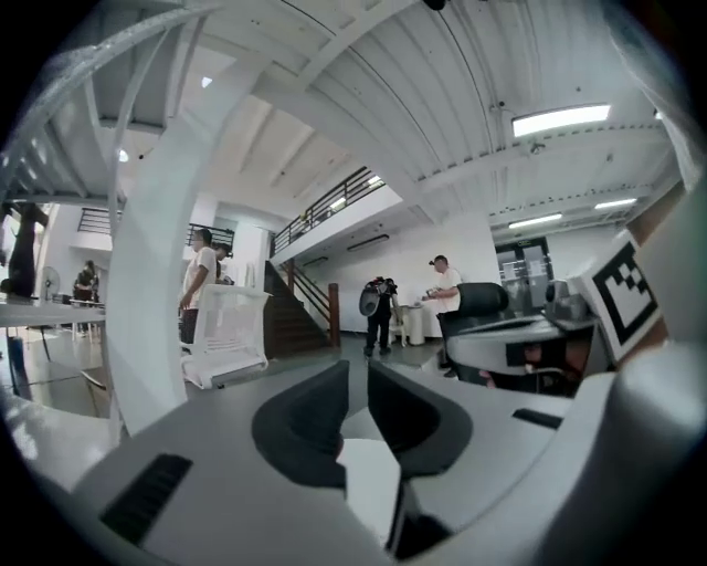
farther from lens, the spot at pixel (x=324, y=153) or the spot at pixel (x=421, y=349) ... The spot at pixel (x=324, y=153).
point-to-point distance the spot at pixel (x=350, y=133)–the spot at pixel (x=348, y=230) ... 2.17 metres.
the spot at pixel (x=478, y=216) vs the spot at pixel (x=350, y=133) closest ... The spot at pixel (x=350, y=133).
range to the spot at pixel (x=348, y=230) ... 3.50 metres.
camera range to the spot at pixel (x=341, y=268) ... 4.80 metres.
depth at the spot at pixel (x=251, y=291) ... 0.91 metres.
